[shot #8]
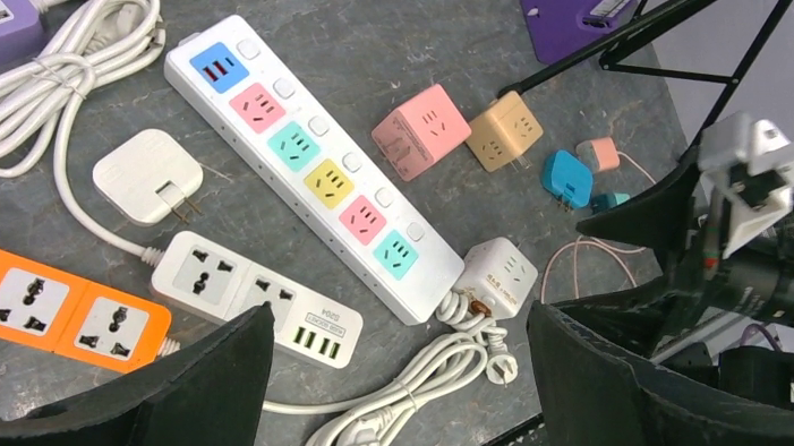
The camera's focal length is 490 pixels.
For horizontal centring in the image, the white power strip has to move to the right.
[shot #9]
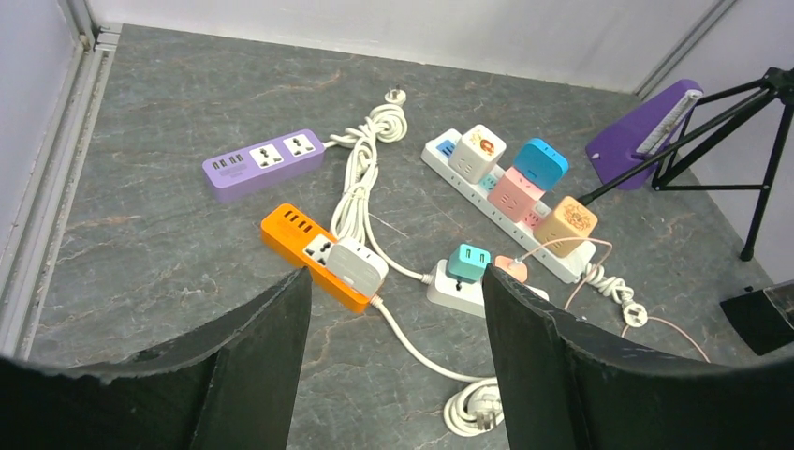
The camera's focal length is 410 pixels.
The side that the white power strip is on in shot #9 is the right.
